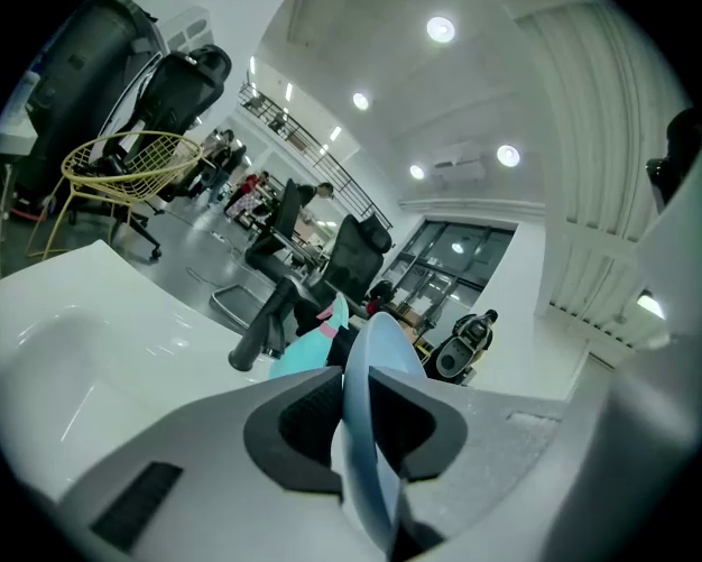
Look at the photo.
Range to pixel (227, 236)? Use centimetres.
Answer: 219.3 cm or so.
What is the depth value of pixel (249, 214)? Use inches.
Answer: It's about 145.3 in away.
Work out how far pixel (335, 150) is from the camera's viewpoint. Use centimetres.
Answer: Maybe 485.3 cm.
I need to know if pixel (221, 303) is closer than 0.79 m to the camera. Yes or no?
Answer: no
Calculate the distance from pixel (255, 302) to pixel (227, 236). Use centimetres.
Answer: 157.9 cm
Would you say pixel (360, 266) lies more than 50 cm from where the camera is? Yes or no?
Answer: yes
